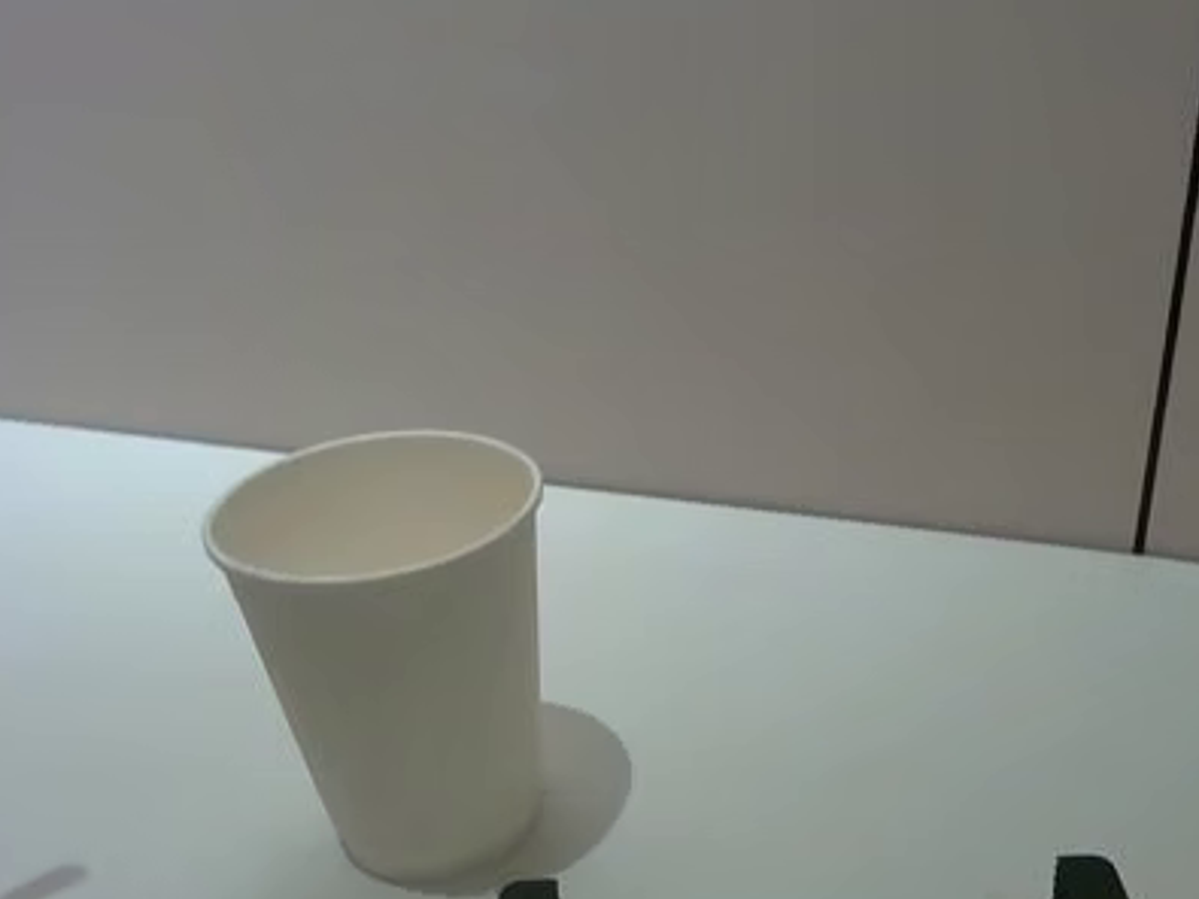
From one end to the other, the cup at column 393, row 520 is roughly 0.132 m.
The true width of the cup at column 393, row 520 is 0.071 m.
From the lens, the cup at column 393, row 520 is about 0.361 m away.
